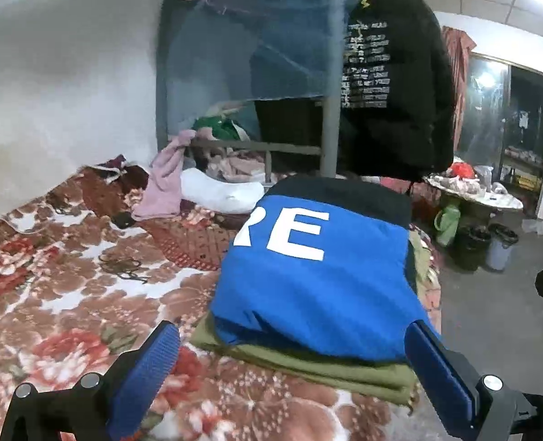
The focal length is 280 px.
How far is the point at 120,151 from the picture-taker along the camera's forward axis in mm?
1085

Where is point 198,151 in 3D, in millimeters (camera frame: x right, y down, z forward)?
(-301, -283, 1094)

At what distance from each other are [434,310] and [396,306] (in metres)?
0.227

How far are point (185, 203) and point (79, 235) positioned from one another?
0.372 meters

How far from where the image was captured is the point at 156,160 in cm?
99.9

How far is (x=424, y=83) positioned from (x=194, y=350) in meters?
0.808

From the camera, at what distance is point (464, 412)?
0.171ft

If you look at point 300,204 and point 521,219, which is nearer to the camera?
point 300,204

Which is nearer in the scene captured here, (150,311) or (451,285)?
(150,311)

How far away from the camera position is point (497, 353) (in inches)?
35.60

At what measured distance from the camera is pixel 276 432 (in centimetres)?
25.6

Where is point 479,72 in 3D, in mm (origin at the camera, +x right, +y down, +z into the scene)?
(2415, -1871, 2295)

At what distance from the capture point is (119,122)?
41.11 inches

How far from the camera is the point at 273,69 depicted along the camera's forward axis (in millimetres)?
797

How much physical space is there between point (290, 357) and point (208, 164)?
0.869 metres

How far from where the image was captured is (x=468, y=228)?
5.415ft

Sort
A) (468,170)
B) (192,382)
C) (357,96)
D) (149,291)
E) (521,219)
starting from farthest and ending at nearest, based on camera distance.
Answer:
(521,219) → (468,170) → (357,96) → (149,291) → (192,382)

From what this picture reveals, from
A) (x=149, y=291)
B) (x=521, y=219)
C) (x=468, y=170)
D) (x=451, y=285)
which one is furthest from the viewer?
(x=521, y=219)

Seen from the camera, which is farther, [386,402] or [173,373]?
[173,373]

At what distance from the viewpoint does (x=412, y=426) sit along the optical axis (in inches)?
10.48

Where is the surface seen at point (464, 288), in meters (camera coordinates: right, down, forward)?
(1.197, 0.401, 1.394)

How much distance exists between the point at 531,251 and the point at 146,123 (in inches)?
128.17

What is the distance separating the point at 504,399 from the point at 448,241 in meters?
2.086
